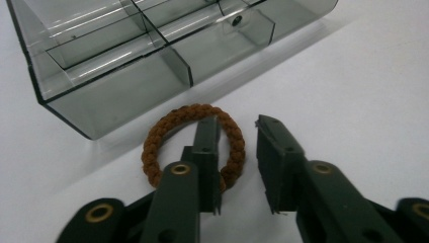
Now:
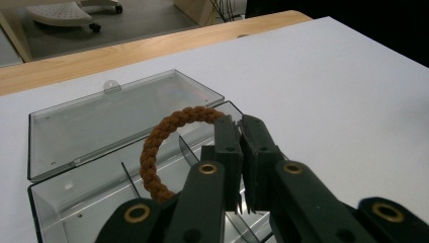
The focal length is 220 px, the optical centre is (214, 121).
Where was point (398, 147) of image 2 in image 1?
out of view
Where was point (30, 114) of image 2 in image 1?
out of view
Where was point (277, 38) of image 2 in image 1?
out of view
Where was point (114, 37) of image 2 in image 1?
out of view
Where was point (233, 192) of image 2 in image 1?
on the gripper
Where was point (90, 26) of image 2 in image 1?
out of view
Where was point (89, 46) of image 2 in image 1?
out of view
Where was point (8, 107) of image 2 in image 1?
out of view
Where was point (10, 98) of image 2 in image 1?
out of view
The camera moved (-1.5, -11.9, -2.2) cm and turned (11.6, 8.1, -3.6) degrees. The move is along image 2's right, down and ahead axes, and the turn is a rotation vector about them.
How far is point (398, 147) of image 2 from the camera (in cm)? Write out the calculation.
Same point in image 1: out of view, so can't triangulate
Depth by eye ≈ 27.9 cm
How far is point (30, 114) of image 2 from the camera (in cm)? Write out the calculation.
Same point in image 1: out of view, so can't triangulate
Depth by eye ≈ 24.4 cm
